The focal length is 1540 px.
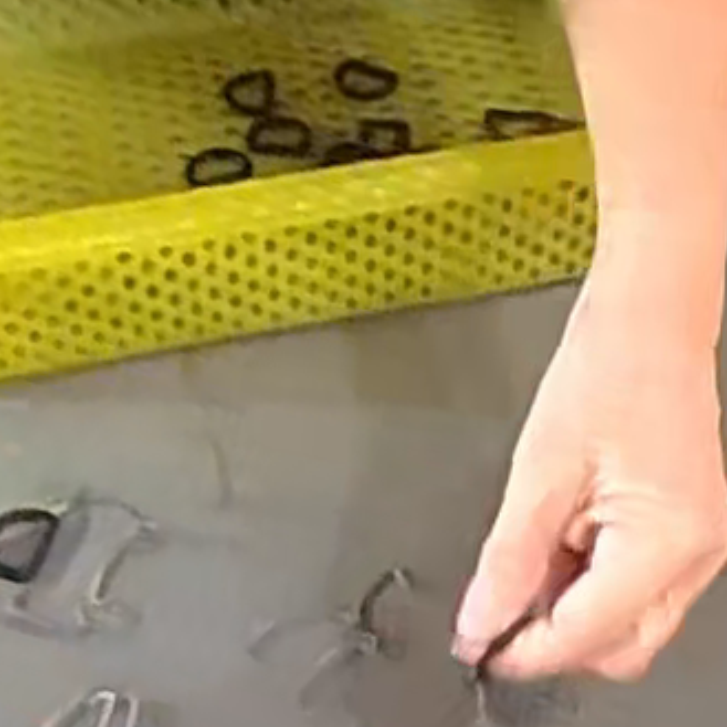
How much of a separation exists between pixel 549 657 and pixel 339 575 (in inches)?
4.29

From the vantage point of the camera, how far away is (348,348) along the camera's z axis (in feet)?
1.968

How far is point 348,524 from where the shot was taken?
54.1cm

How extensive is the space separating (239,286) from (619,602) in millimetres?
215

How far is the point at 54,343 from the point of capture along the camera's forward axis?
0.588 metres

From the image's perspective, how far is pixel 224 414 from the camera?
583mm

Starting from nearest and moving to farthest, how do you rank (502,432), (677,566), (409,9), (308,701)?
1. (677,566)
2. (308,701)
3. (502,432)
4. (409,9)

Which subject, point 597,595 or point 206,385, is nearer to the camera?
point 597,595

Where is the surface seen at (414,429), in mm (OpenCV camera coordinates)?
(19, 25, 575)

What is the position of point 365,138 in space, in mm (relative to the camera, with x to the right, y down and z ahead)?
(1, -99, 692)

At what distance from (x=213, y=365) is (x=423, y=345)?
3.22 inches

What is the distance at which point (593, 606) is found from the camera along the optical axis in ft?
1.418

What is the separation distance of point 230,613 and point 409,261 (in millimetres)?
157

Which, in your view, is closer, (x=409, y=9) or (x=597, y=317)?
(x=597, y=317)

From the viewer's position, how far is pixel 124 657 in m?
0.512

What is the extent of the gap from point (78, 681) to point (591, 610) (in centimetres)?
17.7

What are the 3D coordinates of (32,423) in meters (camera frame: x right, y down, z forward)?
(-0.124, 0.023, 0.589)

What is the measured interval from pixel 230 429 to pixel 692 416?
0.195 metres

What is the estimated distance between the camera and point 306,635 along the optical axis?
512 millimetres

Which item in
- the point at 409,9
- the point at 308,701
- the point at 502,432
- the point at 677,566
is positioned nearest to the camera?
the point at 677,566

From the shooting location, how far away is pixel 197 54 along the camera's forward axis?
72.5 centimetres

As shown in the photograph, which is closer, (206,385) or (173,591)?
(173,591)

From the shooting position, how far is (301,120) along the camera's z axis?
0.702 m
